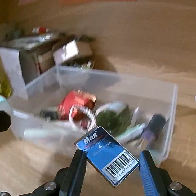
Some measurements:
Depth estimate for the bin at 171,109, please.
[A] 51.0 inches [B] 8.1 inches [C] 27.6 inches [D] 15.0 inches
B
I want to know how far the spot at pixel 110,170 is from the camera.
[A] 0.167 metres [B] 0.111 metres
B
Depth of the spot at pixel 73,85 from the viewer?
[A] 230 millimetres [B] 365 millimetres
B
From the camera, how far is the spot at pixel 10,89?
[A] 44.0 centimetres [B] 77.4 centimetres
A
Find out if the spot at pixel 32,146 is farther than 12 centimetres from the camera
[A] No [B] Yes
B
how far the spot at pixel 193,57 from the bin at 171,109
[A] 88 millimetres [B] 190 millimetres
B
